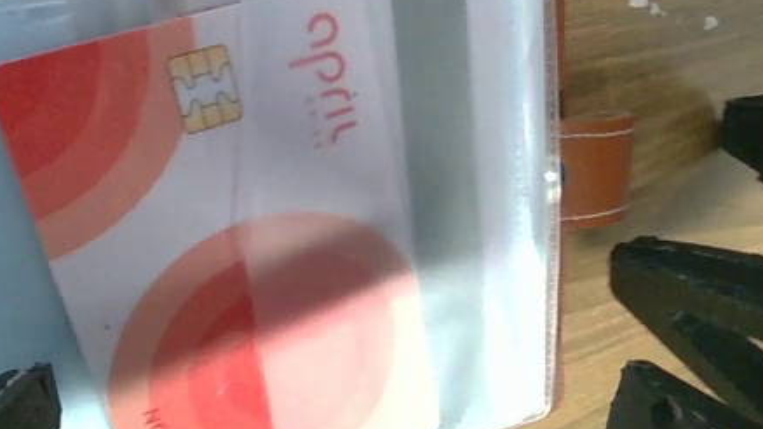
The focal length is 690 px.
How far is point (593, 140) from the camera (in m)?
0.127
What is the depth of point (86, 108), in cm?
9.2
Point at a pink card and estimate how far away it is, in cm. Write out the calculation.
Position in the image: (209, 173)
Edge pixels: (71, 318), (406, 211)
Size in pixels = √((406 - 71)² + (318 - 211)²) = 352 px
Real size ≈ 5.5 cm
Distance = focal length · real size / size in pixels = 690 · 5.5 / 352 = 10.8 cm
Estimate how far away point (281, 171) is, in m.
0.105
